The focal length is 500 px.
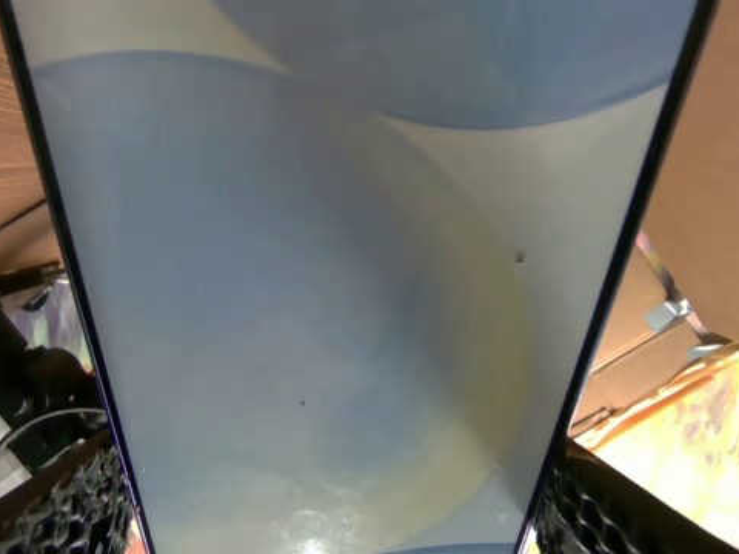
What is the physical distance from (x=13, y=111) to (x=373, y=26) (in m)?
0.358

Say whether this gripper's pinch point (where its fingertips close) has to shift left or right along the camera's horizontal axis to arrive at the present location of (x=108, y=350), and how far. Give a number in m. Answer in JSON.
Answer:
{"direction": "left", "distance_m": 0.034}

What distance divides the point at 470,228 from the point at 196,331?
0.139 feet

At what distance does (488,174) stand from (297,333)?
35 millimetres

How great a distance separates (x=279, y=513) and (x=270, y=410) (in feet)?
0.082

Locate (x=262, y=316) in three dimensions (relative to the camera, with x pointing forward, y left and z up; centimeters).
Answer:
(7.3, 1.6, -0.6)

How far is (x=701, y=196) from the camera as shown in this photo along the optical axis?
69.3 centimetres

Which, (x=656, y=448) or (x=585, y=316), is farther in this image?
(x=656, y=448)

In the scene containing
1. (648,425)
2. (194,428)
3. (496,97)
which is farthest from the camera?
(648,425)

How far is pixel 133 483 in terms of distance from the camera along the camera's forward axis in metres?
0.087

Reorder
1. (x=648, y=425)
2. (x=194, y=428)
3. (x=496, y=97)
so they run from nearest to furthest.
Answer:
(x=496, y=97) < (x=194, y=428) < (x=648, y=425)

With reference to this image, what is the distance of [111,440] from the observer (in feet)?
0.269

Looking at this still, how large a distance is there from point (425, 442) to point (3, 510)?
0.061 meters

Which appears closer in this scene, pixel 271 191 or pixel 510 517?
pixel 271 191

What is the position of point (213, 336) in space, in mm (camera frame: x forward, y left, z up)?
(74, 23, -9)

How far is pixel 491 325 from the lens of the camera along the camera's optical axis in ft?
0.246

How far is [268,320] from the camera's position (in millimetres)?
73

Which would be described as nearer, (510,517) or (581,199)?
(581,199)

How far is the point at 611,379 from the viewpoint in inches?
41.97

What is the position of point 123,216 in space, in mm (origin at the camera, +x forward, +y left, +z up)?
(65, 33, 8)

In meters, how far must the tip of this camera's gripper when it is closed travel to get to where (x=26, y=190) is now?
0.454

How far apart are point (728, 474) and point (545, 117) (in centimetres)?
134.0

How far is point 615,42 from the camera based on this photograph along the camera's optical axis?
2.27 inches

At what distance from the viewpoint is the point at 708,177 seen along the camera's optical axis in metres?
0.653

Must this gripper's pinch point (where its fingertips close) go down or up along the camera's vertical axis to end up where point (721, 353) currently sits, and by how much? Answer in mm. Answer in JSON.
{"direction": "down", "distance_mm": 121}

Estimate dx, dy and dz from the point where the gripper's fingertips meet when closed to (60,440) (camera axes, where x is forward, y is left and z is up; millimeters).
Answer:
(399, 311, -135)

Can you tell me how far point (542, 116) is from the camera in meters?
0.062
